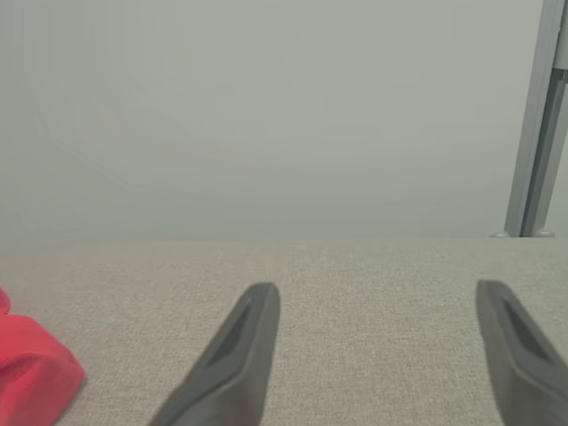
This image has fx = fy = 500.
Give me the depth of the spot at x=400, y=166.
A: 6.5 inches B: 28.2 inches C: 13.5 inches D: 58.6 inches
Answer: B: 28.2 inches
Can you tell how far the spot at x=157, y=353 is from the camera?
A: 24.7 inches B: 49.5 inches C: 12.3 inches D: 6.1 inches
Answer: C: 12.3 inches
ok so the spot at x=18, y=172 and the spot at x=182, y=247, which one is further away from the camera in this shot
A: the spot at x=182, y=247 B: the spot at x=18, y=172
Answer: B: the spot at x=18, y=172
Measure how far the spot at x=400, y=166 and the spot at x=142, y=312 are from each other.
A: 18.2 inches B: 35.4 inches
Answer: A: 18.2 inches
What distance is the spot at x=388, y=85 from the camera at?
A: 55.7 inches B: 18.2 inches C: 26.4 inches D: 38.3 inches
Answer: C: 26.4 inches
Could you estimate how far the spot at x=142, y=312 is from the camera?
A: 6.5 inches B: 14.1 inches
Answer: B: 14.1 inches
